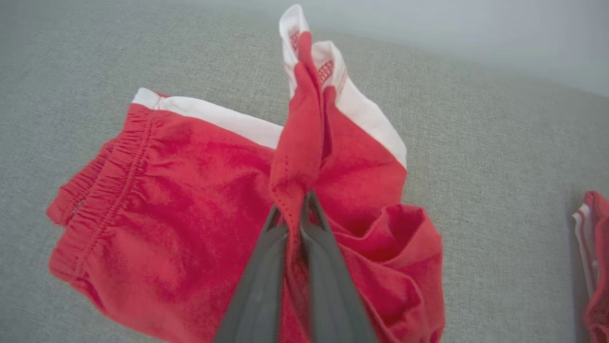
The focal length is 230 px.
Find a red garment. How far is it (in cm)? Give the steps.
Pixel: (162, 208)
Endpoints: (76, 175), (405, 173)
Span in the image = √((405 − 76)² + (175 − 173)²) = 329 px
Actual span ≈ 23.3 cm
Distance = focal length × actual span ÷ span in the image = 230 × 23.3 ÷ 329 = 16.3 cm
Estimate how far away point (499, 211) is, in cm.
18.1
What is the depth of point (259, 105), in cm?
19.9
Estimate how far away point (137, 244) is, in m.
0.145
